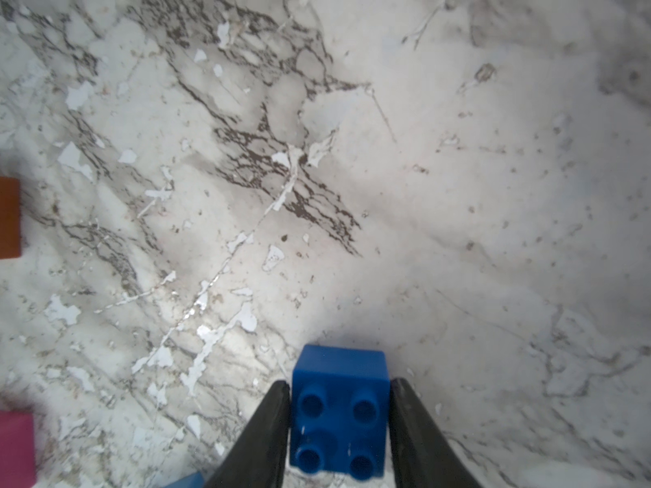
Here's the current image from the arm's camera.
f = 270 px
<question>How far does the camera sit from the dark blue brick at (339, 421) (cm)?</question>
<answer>approximately 8.5cm</answer>
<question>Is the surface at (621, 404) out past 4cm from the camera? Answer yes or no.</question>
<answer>yes</answer>
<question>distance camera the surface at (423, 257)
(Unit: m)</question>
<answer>approximately 0.100m</answer>
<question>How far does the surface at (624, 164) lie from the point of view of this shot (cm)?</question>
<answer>approximately 9.1cm</answer>
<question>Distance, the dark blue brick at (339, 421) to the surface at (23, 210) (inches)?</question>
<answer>approximately 5.9in</answer>
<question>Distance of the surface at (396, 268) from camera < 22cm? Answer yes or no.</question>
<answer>yes</answer>
